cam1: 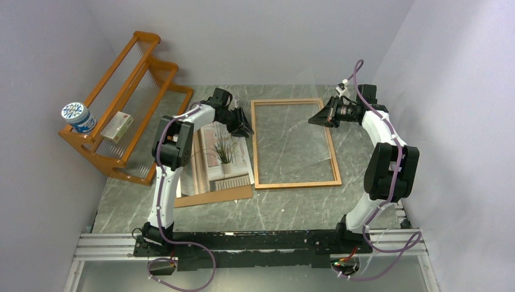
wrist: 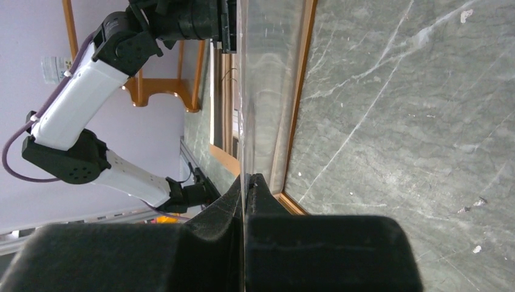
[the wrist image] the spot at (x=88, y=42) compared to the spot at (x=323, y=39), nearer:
the spot at (x=323, y=39)
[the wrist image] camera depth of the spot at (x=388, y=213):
28 centimeters
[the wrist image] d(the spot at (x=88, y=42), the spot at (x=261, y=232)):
47 centimeters
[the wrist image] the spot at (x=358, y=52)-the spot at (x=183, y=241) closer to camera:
the spot at (x=183, y=241)
